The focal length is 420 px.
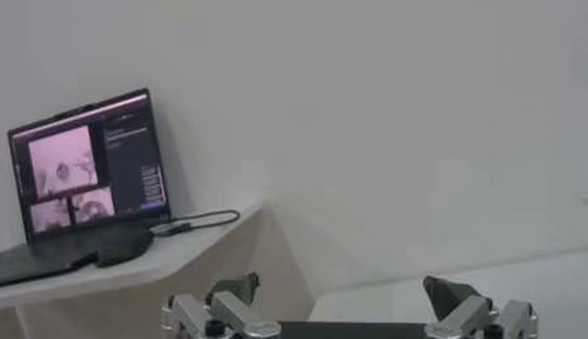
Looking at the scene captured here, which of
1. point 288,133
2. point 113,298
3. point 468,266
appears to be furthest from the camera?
point 113,298

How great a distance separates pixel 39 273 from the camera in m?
0.610

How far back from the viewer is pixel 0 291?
61.1 cm

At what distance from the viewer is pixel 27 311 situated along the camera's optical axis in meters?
1.057

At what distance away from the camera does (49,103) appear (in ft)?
3.171

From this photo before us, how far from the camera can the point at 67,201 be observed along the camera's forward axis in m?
0.926

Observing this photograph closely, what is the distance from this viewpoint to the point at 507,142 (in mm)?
682

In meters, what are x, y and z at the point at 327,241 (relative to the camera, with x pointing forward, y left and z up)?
(0.804, -0.066, -0.138)

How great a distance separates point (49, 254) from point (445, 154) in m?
0.692

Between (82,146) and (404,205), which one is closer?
(404,205)

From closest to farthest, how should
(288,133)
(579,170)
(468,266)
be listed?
(579,170), (468,266), (288,133)

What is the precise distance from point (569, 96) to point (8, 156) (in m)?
1.162

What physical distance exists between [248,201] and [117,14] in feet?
1.512

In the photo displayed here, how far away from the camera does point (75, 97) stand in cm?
94.5

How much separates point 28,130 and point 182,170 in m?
0.363

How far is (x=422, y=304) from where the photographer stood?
650 mm

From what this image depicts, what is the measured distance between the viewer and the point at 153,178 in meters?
0.859

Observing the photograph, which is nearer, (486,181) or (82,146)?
(486,181)

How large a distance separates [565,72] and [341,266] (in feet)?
1.658

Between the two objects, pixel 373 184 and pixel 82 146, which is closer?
pixel 373 184

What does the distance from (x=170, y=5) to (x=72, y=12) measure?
0.231 metres

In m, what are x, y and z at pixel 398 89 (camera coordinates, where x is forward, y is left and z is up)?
(0.728, -0.183, 0.138)

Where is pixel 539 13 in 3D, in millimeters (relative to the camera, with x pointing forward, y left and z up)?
(643, -390, 247)
